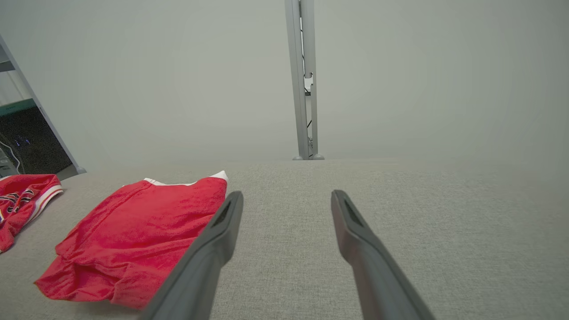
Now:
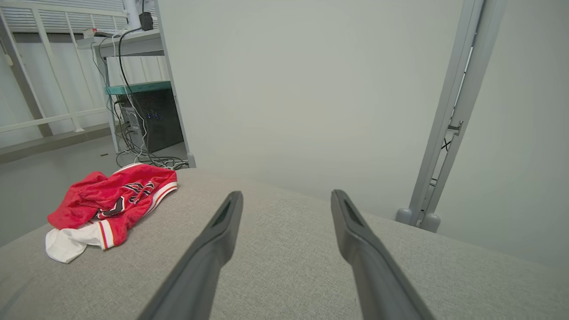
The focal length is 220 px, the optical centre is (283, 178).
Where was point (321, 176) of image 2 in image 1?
[222, 151]
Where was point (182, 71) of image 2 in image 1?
[41, 78]
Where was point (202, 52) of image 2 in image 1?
[59, 53]
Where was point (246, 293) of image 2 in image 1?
hidden
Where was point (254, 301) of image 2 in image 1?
hidden
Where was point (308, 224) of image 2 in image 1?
[200, 180]
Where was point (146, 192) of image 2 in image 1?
[25, 199]
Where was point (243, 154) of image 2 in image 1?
[140, 151]
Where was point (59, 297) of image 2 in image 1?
out of view
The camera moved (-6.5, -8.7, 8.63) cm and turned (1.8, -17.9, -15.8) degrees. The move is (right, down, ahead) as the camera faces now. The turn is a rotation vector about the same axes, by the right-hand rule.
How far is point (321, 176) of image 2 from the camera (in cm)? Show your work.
In image 1: (222, 151)
Lens distortion: small
Corrected for the turn = (222, 151) rotated by (-1.8, 17.9, 15.8) degrees = (300, 153)
Disparity in y = 153 - 176 = -23 px
Pixels from centre = 153 - 178 = -25 px
Depth = (focal length × move down - pixels from centre × move ahead) / disparity = (220 × (-8.7) - (-25) × 8.63) / (-23) = (-1914 - (-215.75)) / (-23) = -1698.25 / (-23) = 73.8 cm
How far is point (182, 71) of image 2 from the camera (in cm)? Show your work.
In image 1: (41, 78)
Lens distortion: too large to triangulate
Depth ≈ 88.8 cm
